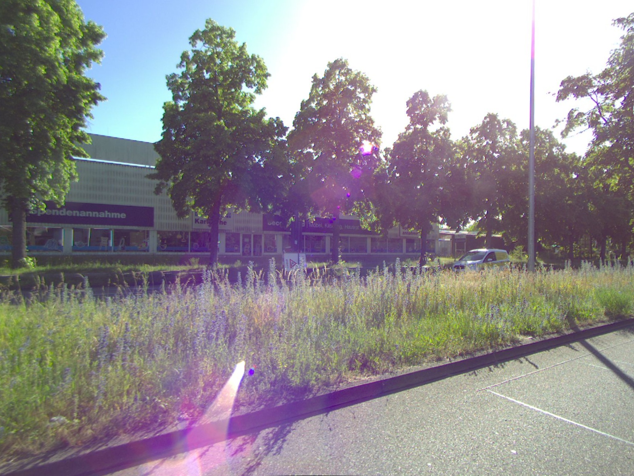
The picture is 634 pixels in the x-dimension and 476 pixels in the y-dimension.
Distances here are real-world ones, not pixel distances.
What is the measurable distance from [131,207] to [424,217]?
76.9 ft

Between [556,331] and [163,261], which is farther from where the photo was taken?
[163,261]

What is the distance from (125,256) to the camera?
1032 inches

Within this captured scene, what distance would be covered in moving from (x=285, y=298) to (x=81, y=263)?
19.7 metres

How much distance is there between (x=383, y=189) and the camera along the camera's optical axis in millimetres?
27254

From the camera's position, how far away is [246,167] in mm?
23538

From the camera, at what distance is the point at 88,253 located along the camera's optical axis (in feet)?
85.1

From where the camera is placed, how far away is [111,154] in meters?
29.8

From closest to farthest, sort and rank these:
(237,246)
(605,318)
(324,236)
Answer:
1. (605,318)
2. (237,246)
3. (324,236)

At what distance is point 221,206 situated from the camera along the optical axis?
27.4 m

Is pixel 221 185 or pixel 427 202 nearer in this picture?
pixel 221 185

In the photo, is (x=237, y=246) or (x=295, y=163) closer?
(x=295, y=163)

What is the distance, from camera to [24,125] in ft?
61.5

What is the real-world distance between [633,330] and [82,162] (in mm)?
31761

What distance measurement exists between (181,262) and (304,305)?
65.6 ft

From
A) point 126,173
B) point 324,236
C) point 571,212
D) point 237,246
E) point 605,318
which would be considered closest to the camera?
point 605,318

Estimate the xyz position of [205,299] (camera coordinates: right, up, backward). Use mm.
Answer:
(-1490, -789, -5201)

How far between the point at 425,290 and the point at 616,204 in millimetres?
55605

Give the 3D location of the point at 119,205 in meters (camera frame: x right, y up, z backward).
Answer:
(-14.91, 2.34, -29.49)

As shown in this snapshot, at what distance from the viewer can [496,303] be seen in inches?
282

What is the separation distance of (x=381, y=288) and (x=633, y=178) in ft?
51.7

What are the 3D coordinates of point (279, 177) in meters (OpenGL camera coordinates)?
(-2.31, 3.58, -24.01)

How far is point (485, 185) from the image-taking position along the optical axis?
36.9m
